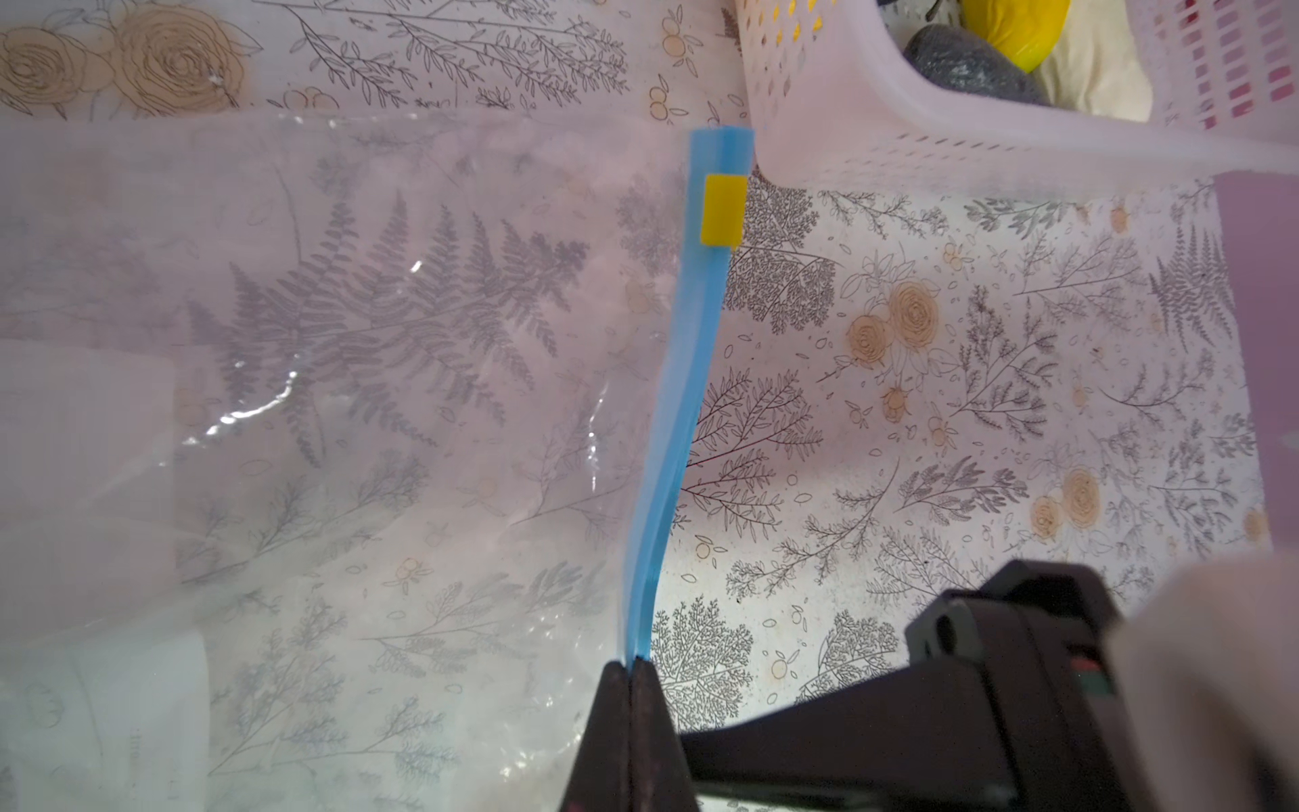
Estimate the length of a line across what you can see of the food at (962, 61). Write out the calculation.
Real size ≈ 7.8 cm
Endpoints: (908, 43), (1038, 87)
Size in pixels = √((1038 − 908)² + (87 − 43)²) = 137 px
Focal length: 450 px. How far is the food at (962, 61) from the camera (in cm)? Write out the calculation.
Depth = focal length × real size / size in pixels = 450 × 7.8 / 137 = 25.6 cm
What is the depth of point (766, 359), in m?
0.244
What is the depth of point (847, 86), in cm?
15.8
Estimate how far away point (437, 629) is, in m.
0.187
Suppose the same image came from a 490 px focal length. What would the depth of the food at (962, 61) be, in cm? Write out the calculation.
Depth = focal length × real size / size in pixels = 490 × 7.8 / 137 = 27.9 cm
